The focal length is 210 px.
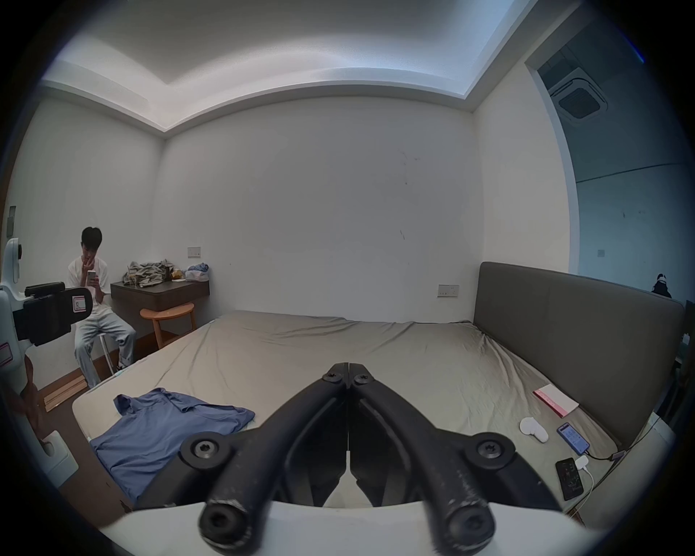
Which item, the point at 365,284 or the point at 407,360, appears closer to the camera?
the point at 407,360

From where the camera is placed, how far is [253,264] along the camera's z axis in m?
1.53

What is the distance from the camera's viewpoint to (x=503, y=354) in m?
0.90

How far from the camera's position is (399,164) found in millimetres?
1363

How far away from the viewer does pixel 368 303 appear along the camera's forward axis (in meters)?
1.51

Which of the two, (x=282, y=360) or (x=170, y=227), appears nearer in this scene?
(x=282, y=360)

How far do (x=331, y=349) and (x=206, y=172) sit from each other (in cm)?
185.7

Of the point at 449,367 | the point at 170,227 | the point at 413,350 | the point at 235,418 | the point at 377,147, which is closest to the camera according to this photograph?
the point at 235,418

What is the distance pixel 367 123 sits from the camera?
4.356 ft

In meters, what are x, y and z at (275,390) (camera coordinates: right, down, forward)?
(-0.276, 0.432, 0.687)

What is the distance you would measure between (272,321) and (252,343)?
36.6 cm

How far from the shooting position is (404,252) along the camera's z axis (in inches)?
57.04

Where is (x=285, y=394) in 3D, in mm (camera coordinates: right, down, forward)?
(-230, 434, 670)

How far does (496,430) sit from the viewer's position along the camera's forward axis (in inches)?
16.98

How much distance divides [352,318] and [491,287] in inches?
41.36

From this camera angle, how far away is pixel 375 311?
152.1 centimetres

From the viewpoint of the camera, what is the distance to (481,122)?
3.760 feet

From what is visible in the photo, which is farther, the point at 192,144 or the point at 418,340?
the point at 192,144

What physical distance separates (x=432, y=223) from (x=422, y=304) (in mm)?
618

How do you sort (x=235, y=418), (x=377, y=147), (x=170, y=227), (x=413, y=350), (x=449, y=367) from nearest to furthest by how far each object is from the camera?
(x=235, y=418)
(x=449, y=367)
(x=413, y=350)
(x=377, y=147)
(x=170, y=227)

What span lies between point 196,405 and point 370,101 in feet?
7.18

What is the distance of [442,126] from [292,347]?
1.98m

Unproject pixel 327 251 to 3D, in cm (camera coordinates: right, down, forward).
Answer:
(-14.2, -19.7, 148.1)
